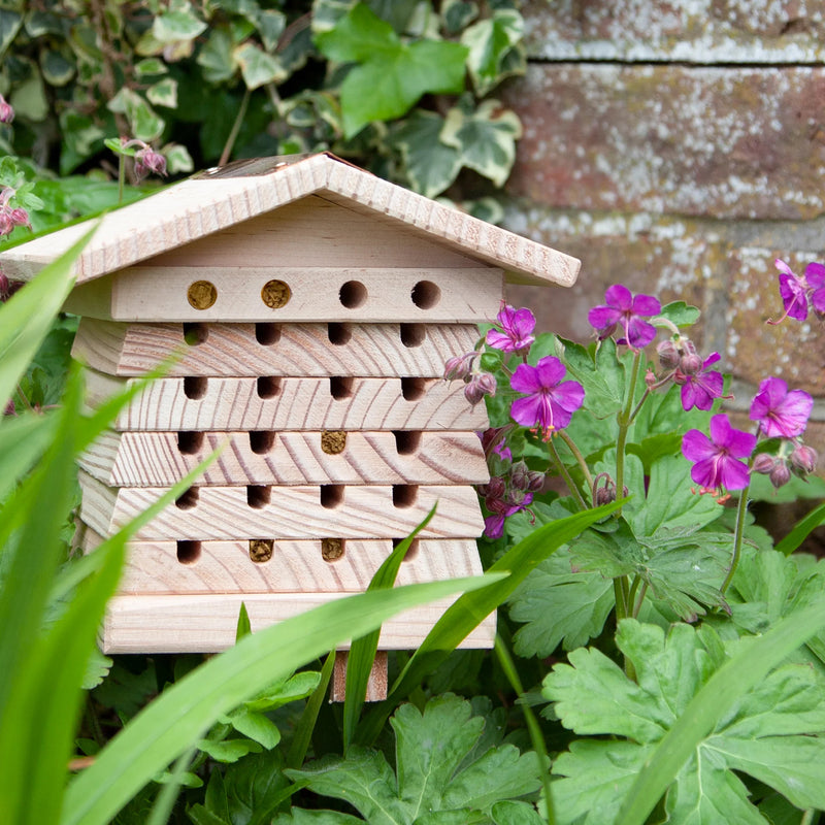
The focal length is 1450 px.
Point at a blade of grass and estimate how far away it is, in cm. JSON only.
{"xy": [370, 640], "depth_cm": 46.0}
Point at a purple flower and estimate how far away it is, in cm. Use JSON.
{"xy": [719, 456], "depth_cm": 46.5}
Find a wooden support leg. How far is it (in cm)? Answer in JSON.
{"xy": [371, 683], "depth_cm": 48.0}
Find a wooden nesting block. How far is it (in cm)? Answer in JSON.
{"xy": [292, 295], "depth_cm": 47.3}
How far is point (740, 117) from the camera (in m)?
0.708
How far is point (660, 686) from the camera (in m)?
0.442
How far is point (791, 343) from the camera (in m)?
0.710
